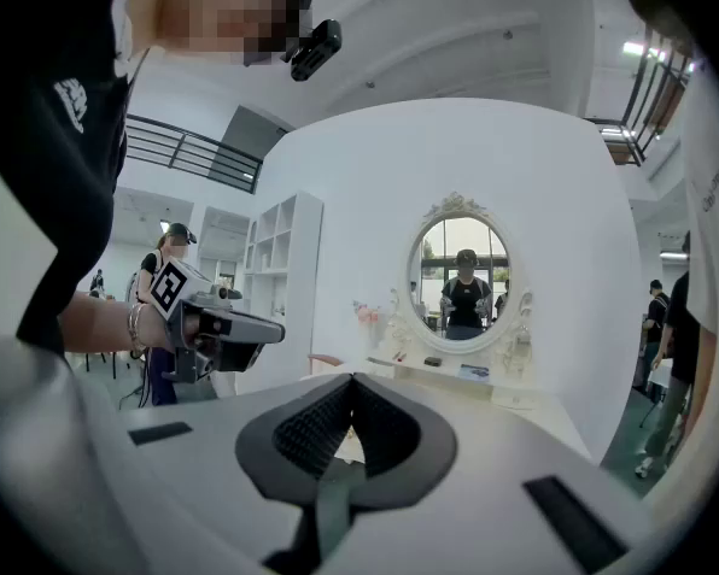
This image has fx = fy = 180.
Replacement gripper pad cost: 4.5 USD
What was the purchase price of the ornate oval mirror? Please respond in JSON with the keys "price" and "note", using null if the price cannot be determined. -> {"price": null, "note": "The purchase price cannot be determined from the photo."}
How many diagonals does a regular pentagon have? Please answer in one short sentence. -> A regular pentagon has five diagonals.
Tell me the distance from the camera to the table at pixel (x=503, y=395). Answer in meters. Just the number. -> 0.49
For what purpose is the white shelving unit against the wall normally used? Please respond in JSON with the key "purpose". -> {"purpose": "storing and displaying items"}
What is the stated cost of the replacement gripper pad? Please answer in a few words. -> 4.5 USD
depth from camera for the point at (x=319, y=156)
Answer in meters. Just the number. -> 1.61
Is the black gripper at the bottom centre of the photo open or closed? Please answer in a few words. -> Partly open, with tips together.
